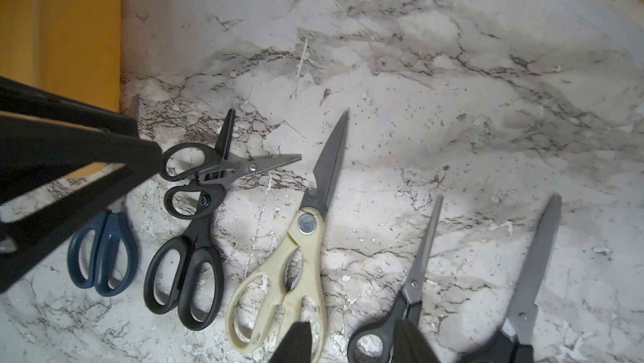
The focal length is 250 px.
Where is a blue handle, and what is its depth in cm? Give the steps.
Pixel: (116, 231)
Opposite edges: (98, 251), (137, 258)
Size in pixels = √((137 - 98)² + (258 - 251)²) = 40 px
Actual size ≈ 3.4 cm
Distance from the camera = focal length × actual size / size in pixels = 250 × 3.4 / 40 = 21.2 cm
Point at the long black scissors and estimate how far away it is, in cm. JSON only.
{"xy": [192, 243], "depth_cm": 21.5}
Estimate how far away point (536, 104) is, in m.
0.178
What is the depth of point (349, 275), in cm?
19.9
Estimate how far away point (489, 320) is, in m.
0.182
